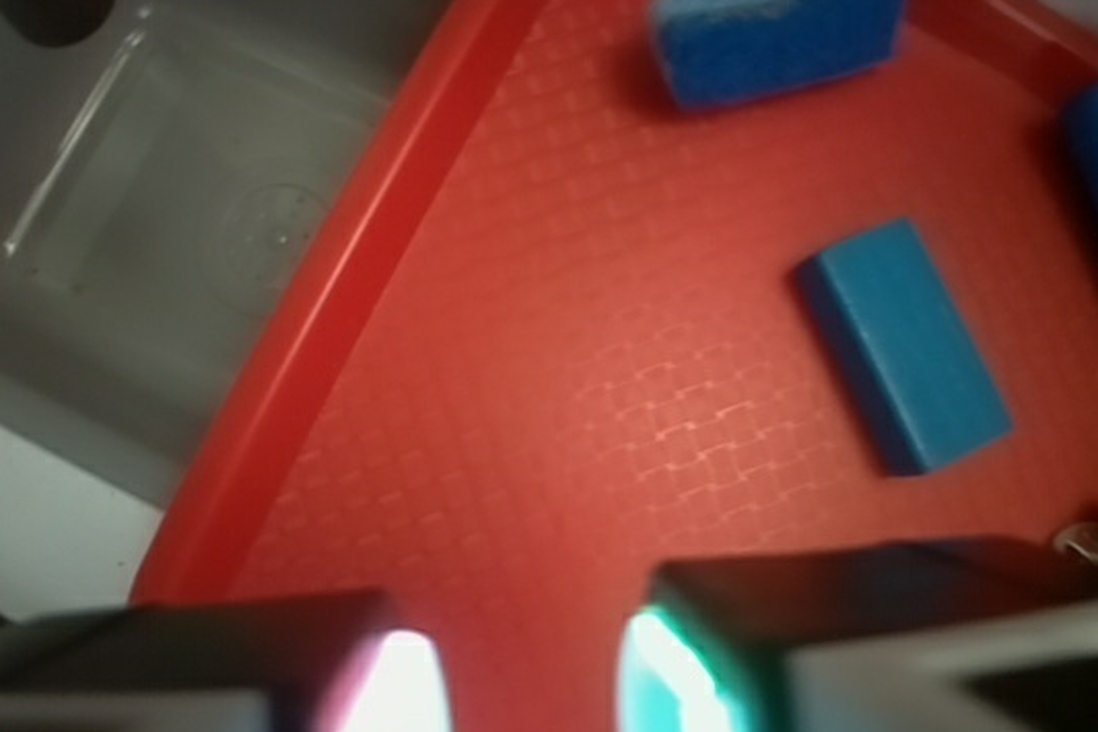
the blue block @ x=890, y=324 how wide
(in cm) Around 3.2 cm
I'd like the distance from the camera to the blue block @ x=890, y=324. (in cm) Around 16.8 cm
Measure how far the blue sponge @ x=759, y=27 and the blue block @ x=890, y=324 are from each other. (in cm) Around 8.4 cm
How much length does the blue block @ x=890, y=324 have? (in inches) Around 2.4 in
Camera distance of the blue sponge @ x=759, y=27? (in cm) Around 17.1 cm
